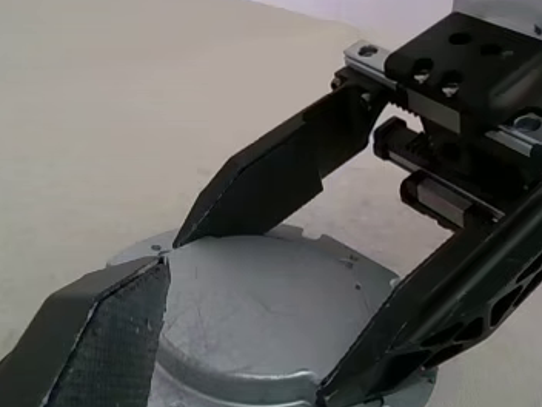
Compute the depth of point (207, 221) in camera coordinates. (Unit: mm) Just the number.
171
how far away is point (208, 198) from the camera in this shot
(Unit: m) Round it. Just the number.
0.17
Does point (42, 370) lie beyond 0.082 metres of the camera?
No
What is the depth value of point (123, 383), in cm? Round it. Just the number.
8
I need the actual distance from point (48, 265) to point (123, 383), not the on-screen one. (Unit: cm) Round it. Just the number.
17
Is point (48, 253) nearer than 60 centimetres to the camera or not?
Yes
